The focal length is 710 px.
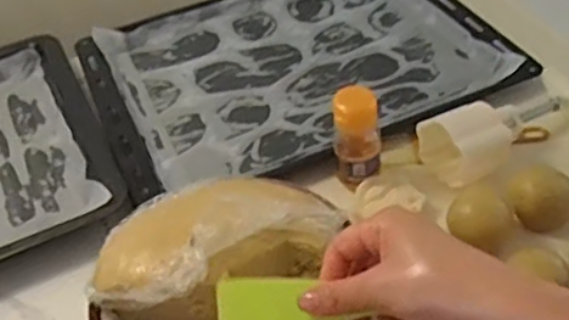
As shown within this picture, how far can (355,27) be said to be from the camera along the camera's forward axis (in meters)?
0.756

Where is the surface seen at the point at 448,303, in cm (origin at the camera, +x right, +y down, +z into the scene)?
(9.0, 7.9, 38.7)

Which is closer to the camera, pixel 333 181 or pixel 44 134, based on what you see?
pixel 333 181

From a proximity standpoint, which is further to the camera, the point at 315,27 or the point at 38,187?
the point at 315,27

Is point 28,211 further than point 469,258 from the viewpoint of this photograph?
Yes

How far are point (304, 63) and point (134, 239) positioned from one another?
0.301 m

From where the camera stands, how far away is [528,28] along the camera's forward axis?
0.733 metres

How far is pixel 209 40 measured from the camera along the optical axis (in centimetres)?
77.0

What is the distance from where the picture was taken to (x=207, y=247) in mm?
471

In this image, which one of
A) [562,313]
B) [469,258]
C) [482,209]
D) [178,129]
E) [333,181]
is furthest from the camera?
[178,129]

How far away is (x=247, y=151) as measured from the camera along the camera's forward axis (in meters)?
0.633

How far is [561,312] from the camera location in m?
0.354

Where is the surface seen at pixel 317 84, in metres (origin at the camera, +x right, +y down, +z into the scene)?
(0.033, -0.075, 0.694)

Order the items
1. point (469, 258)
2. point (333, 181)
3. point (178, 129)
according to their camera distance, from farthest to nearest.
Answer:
point (178, 129) → point (333, 181) → point (469, 258)

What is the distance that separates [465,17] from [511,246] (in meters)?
0.299

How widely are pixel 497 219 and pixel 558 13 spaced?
34.9 centimetres

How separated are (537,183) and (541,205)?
0.054ft

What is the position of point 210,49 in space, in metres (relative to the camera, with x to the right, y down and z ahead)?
(-0.079, -0.118, 0.754)

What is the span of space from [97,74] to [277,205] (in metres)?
0.309

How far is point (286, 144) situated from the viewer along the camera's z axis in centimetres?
63.5

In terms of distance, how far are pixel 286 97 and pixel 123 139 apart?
16.1cm

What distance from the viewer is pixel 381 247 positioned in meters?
0.417

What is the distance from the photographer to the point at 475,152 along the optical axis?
1.774 feet
